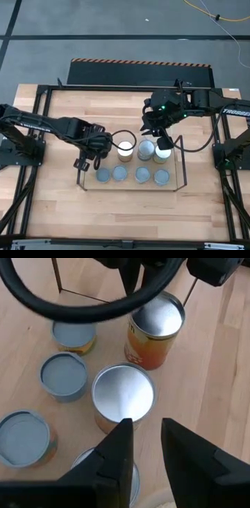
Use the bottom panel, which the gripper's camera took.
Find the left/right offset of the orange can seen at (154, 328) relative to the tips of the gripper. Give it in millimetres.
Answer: right 19 mm
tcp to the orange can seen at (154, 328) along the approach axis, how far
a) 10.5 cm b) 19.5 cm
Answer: b
